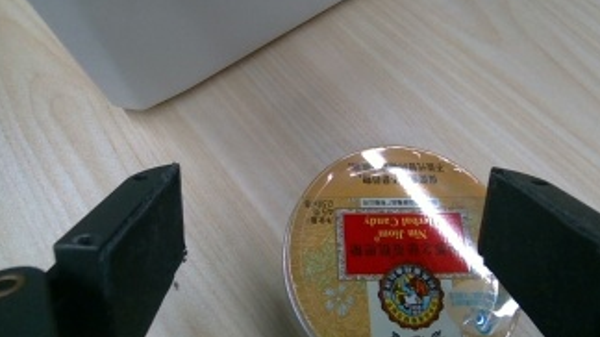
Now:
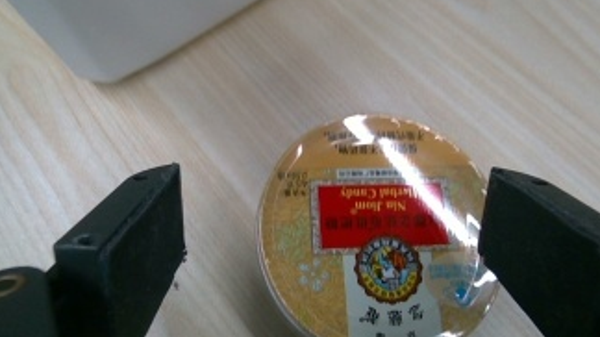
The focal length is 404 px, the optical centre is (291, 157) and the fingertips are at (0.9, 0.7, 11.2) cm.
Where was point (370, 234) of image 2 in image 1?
[393, 261]
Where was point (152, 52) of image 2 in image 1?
[184, 83]
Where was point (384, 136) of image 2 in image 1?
[405, 167]
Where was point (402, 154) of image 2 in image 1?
[423, 185]
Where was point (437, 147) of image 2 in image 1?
[457, 178]
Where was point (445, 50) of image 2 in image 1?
[462, 84]
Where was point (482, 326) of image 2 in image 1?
out of view
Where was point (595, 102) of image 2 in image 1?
out of view
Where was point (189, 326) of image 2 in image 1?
out of view
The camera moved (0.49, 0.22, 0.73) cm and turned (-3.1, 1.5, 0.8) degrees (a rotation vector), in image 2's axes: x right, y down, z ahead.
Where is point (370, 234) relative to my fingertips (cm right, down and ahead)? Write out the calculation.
Match in image 1: (393, 261)
Lens distortion: small
Without the rotation = (393, 261) rotated by (3.1, -1.5, -0.8) degrees = (382, 236)
Shift in x = 382 - 370 = 12 px
Pixels from centre = 382 - 291 = 91 px
Depth = (focal length × move right - pixels from centre × move ahead) / shift = (404 × 0.49 - 91 × 0.73) / 12 = (197.96 - 66.43) / 12 = 131.53 / 12 = 11.0 cm
Right of the camera = (x - centre x) × depth / focal length = (370 - 291) × 11.0 / 404 = 2.2 cm
Down from the camera = (y - centre y) × depth / focal length = (234 - 157) × 11.0 / 404 = 2.1 cm
Offset = (right, down, depth) - fingertips = (2.2, 2.1, 11.0) - (0.9, 0.7, 11.2) = (1.3, 1.4, -0.2) cm
Would the fingertips close on that exact spot? maybe
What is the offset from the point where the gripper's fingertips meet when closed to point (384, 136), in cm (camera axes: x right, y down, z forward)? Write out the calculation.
Match in image 1: (405, 167)
Lens distortion: small
Without the rotation = (405, 167) rotated by (3.1, -1.5, -0.8) degrees = (394, 144)
Shift in x = 394 - 384 = 10 px
Pixels from centre = 394 - 291 = 103 px
Depth = (focal length × move right - pixels from centre × move ahead) / shift = (404 × 0.49 - 103 × 0.73) / 10 = (197.96 - 75.19) / 10 = 122.77 / 10 = 12.3 cm
Right of the camera = (x - centre x) × depth / focal length = (384 - 291) × 12.3 / 404 = 2.8 cm
Down from the camera = (y - centre y) × depth / focal length = (136 - 157) × 12.3 / 404 = -0.6 cm
Offset = (right, down, depth) - fingertips = (2.8, -0.6, 12.3) - (0.9, 0.7, 11.2) = (1.9, -1.3, 1.1) cm
Would the fingertips close on that exact spot? maybe
